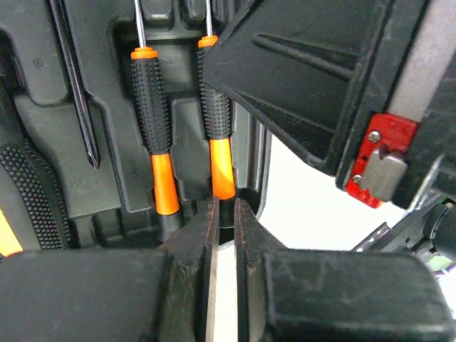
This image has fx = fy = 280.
Were the wrist camera rolled upside down about its lens axis, would the small screwdriver at (216,110) show up to the left or right of the fat orange-handled screwdriver at (146,73)? left
To slide the fat orange-handled screwdriver at (146,73) horizontally in the image until it touches the small screwdriver at (216,110), which way does the fat orange-handled screwdriver at (146,73) move, left or right? right
